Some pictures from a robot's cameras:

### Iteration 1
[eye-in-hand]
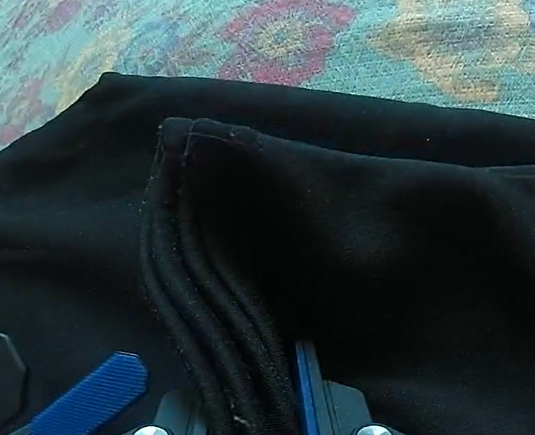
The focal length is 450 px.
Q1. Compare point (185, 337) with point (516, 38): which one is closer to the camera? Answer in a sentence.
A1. I'd say point (185, 337).

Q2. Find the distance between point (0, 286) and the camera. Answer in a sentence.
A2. It's about 9.7 inches away.

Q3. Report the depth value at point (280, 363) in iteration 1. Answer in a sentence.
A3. It's 4.2 inches away.


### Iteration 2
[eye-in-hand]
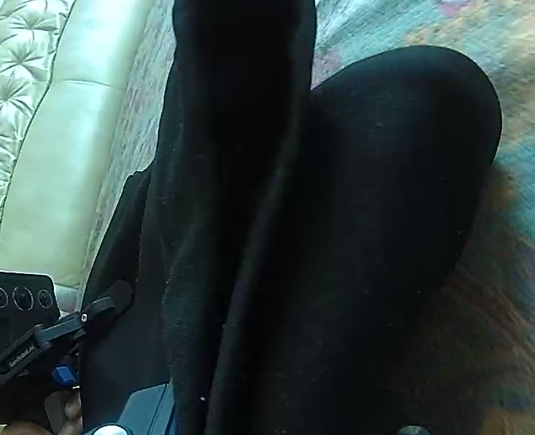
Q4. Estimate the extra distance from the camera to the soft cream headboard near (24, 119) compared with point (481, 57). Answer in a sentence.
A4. It's 46.7 inches deeper.

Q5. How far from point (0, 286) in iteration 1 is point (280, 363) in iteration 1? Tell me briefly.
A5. About 8.8 inches apart.

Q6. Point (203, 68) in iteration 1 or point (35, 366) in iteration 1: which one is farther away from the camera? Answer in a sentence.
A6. The more distant is point (203, 68) in iteration 1.

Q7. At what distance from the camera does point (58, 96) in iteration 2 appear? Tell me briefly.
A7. About 51.6 inches from the camera.

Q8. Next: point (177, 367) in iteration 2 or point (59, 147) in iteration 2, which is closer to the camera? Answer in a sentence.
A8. Point (177, 367) in iteration 2 is nearer the lens.

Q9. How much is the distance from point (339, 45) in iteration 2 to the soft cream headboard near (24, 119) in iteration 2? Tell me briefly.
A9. Best guess: 55.4 inches.

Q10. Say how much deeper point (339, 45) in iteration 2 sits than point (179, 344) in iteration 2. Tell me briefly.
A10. 3.7 inches more distance.

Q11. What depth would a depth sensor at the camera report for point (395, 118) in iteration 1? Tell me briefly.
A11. Depth: 6.7 inches.

